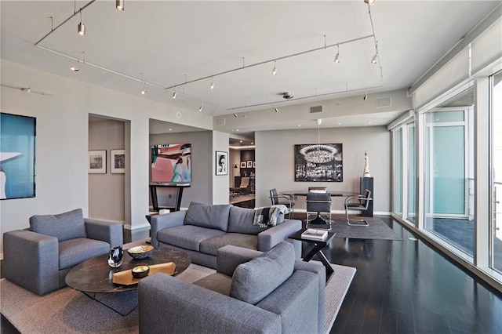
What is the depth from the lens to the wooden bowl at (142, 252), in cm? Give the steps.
Opposite edges: (127, 252), (154, 248)
Real size parallel to the image plane ≈ 31.1 cm
Size in pixels = √((154 − 127)² + (252 − 248)²) = 27 px
Focal length ≈ 250 px
Depth = focal length × real size / size in pixels = 250 × 31.1 / 27 = 288.0 cm
